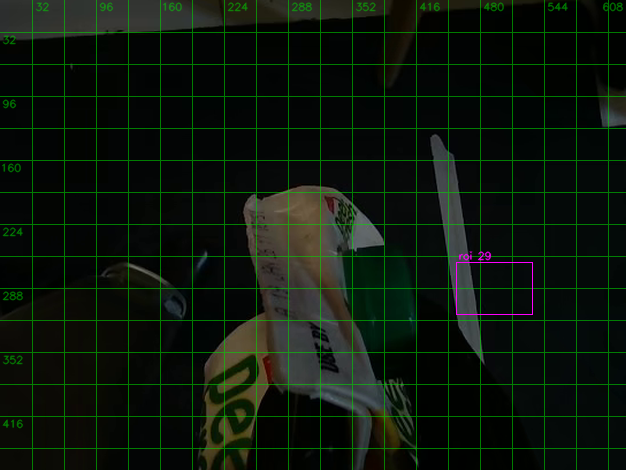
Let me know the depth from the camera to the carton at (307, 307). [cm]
7.3
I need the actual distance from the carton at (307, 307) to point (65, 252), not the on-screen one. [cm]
66.6
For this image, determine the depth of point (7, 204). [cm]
63.3
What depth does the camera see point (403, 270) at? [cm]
8.4
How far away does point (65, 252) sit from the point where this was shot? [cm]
64.5
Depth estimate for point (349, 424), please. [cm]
6.5
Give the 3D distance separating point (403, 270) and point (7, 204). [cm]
69.7
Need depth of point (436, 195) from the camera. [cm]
69.4
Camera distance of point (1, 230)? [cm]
63.3
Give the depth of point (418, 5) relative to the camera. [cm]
47.2
